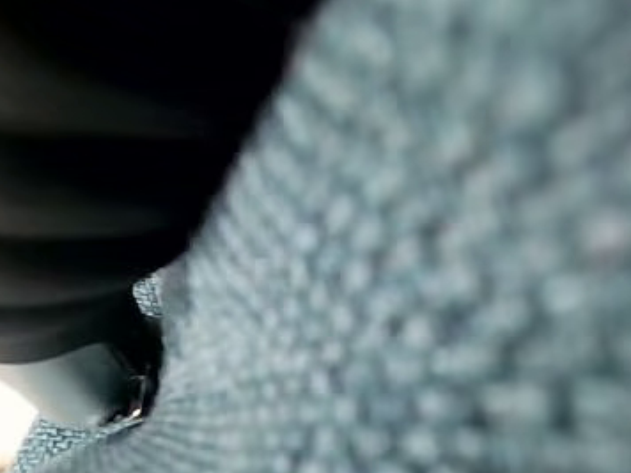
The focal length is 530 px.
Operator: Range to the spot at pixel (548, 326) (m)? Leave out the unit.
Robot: 0.028
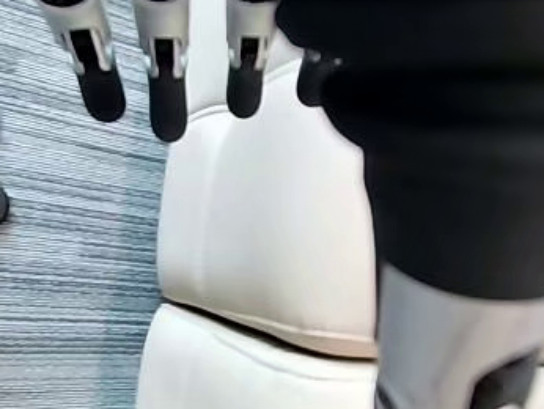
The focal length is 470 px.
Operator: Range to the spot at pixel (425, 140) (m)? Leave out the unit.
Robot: 0.058
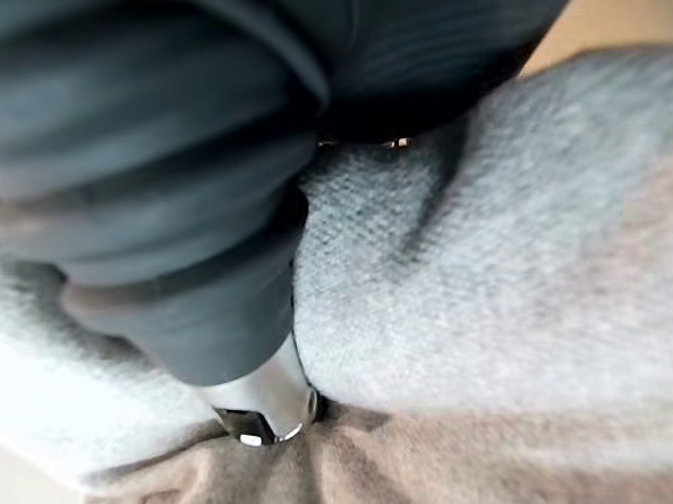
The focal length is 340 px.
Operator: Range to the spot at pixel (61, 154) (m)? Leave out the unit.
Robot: 0.034
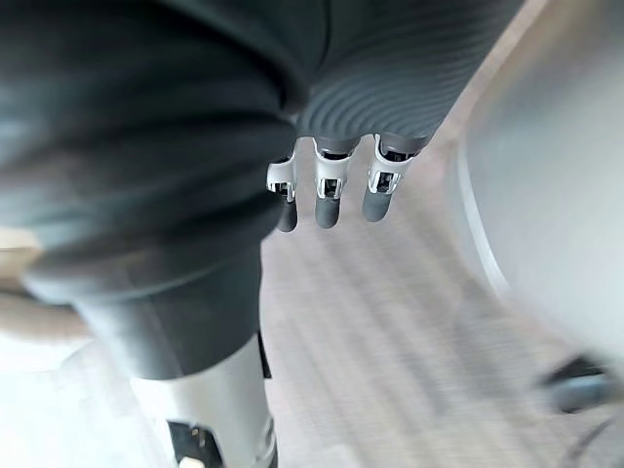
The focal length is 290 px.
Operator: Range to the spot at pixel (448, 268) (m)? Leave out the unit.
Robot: 0.542
